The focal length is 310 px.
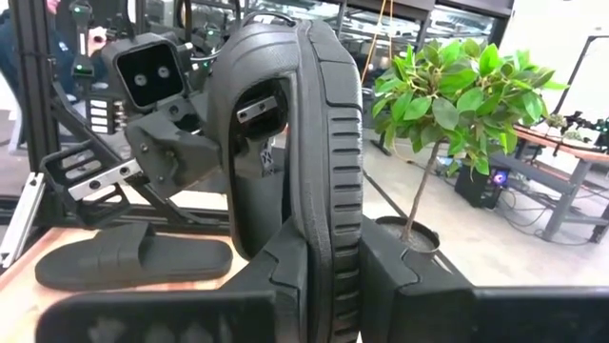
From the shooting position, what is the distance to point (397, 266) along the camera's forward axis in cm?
6.6

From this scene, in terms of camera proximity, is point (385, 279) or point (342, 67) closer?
point (385, 279)

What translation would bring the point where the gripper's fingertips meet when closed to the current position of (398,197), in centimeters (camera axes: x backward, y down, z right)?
(-302.9, 26.9, 95.9)

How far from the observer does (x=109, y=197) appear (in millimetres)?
218

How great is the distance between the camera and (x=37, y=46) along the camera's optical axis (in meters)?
0.46

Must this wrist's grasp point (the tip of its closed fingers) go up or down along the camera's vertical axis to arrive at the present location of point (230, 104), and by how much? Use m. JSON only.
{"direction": "up", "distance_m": 0.041}

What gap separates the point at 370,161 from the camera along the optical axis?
4150 mm

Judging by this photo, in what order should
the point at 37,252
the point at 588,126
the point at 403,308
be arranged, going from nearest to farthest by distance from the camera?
the point at 403,308
the point at 37,252
the point at 588,126

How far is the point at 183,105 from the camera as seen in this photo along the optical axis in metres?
0.23

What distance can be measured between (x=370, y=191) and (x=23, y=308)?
300.3cm

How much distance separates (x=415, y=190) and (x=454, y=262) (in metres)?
1.30

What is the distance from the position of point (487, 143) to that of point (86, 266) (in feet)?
1.93

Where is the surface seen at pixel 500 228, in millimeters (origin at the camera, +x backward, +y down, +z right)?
(-2840, 543, 1834)

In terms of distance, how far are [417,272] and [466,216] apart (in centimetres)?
330.0

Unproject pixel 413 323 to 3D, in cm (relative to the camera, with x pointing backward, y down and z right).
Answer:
(-5.2, 2.6, 1.9)

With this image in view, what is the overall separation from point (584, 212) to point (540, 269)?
3.923 feet

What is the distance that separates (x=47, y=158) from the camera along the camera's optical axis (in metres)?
0.20

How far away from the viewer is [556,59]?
3.65 meters

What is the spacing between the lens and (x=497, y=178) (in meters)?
3.08

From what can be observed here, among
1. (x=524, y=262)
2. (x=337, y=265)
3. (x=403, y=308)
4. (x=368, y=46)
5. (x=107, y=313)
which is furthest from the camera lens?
(x=368, y=46)

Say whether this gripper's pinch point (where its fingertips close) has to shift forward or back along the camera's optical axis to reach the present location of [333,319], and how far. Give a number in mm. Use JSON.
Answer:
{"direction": "back", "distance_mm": 27}

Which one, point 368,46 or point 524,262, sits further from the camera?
point 368,46

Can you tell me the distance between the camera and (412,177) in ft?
12.42

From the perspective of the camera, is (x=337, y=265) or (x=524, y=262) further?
(x=524, y=262)

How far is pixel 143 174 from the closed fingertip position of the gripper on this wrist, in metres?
0.16

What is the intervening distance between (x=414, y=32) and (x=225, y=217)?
467.2 cm

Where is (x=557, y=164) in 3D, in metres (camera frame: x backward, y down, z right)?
(-2.924, -0.046, 2.429)
